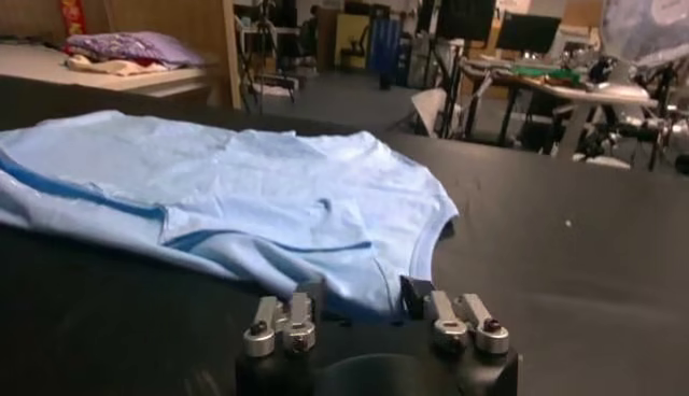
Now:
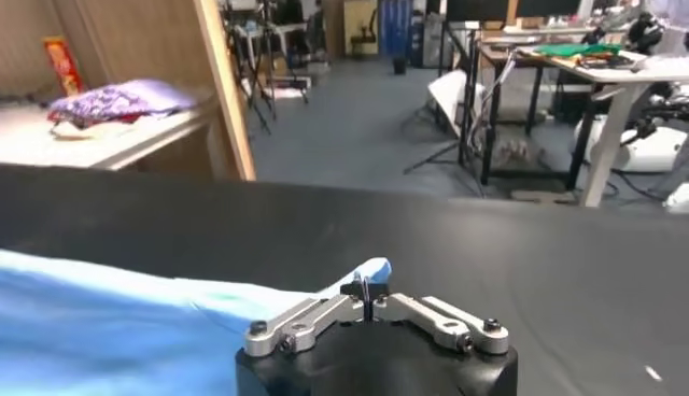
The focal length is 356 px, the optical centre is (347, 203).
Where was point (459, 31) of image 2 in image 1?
[444, 53]
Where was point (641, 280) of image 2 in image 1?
[570, 186]
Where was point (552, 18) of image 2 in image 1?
[527, 54]
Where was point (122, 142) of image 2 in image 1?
[136, 80]
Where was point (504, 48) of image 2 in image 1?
[483, 68]
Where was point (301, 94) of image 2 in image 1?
[289, 93]
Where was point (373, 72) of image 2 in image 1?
[359, 85]
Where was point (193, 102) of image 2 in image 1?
[201, 62]
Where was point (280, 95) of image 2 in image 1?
[268, 91]
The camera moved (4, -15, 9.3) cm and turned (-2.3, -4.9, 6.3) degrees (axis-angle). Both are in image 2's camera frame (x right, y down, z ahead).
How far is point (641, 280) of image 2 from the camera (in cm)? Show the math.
In image 1: (570, 186)
Lens distortion: small
Without the rotation = (570, 186) rotated by (2.3, 4.9, -6.3) degrees = (612, 142)
Parallax in y = 142 - 280 = -138 px
Pixels from centre = 142 - 203 = -61 px
Depth = (focal length * move down - pixels from centre * move ahead) / parallax = (356 * (-15) - (-61) * 9.3) / (-138) = (-5340 - (-567.3)) / (-138) = -4772.7 / (-138) = 34.6 cm
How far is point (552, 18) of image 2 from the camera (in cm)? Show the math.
In image 1: (527, 54)
Lens distortion: small
Without the rotation = (527, 54) rotated by (2.3, 4.9, -6.3) degrees = (551, 7)
Parallax in y = 7 - 18 = -11 px
Pixels from centre = 7 - 203 = -196 px
Depth = (focal length * move down - pixels from centre * move ahead) / parallax = (356 * (-15) - (-196) * 9.3) / (-11) = (-5340 - (-1822.8)) / (-11) = -3517.2 / (-11) = 319.7 cm
